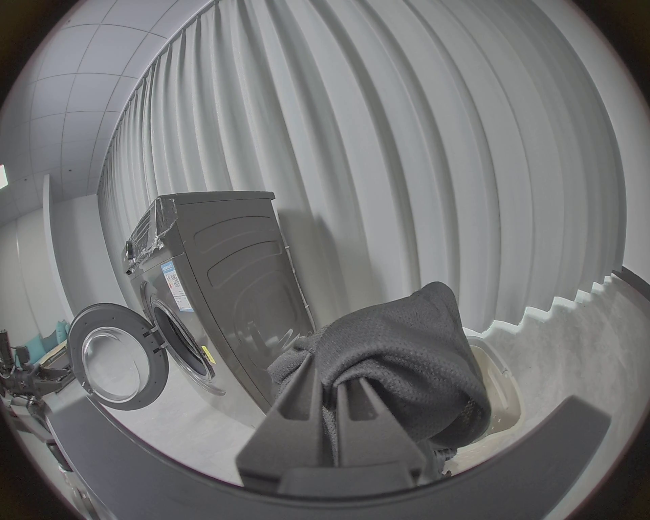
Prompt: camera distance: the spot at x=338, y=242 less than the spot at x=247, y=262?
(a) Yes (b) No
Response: b

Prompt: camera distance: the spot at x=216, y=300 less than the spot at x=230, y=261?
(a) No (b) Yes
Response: b

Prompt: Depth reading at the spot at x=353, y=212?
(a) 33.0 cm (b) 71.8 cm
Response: b

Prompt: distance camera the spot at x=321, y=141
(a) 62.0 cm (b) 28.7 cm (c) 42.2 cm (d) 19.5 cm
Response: a

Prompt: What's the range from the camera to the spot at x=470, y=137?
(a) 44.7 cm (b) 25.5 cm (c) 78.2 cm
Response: a

